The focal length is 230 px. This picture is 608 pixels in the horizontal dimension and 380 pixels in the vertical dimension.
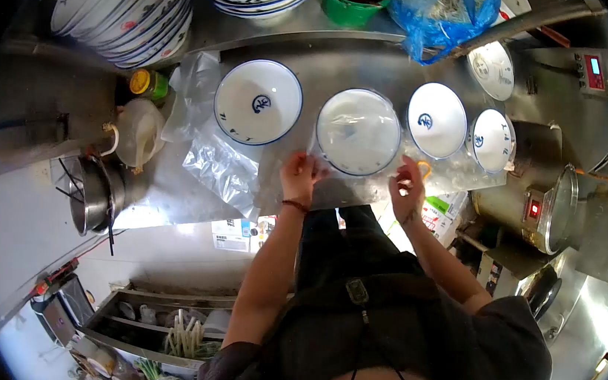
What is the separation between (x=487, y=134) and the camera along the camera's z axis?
512mm

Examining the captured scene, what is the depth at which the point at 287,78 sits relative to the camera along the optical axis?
425 millimetres

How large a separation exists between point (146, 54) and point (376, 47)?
56.0cm

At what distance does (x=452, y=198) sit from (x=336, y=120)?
144.0 cm

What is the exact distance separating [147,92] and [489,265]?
5.792ft

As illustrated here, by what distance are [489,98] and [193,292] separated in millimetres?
2108

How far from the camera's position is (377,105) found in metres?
0.434

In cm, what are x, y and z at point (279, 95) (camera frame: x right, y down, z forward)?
(-5.4, -20.4, 46.7)

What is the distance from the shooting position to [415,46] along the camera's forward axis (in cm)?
31.8

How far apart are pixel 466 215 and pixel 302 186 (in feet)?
5.409

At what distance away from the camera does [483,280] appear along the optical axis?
41.03 inches

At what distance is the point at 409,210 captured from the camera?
40.1 centimetres

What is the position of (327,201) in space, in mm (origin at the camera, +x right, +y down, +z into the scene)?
(57, 27, 561)

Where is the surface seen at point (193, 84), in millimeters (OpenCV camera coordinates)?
(-251, -237, 434)

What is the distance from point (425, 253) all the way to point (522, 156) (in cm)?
138.1

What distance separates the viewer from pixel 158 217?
562mm

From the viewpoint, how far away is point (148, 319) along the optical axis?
1289 millimetres

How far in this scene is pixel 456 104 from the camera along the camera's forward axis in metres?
0.507
